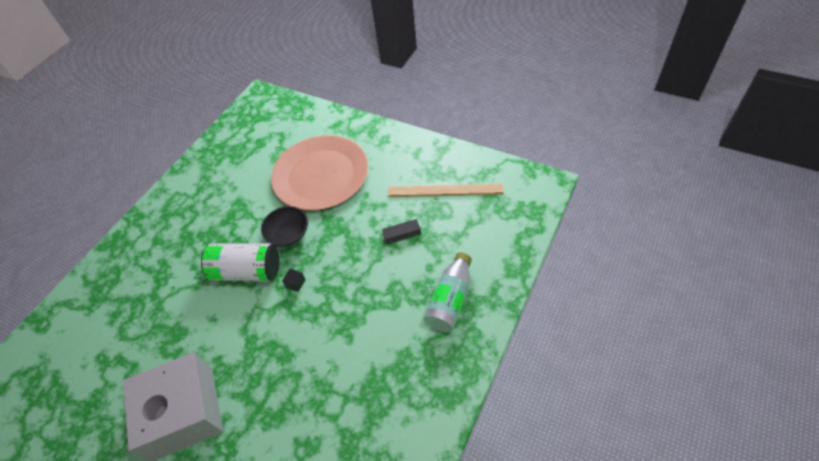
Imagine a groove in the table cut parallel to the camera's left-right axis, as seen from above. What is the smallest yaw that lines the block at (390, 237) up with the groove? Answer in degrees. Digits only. 16
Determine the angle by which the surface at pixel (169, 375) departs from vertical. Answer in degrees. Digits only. 89
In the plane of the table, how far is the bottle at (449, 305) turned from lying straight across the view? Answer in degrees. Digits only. 68
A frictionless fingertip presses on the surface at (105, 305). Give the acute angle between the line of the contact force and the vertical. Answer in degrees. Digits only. 0
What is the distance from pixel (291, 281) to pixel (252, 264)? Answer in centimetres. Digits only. 7.1
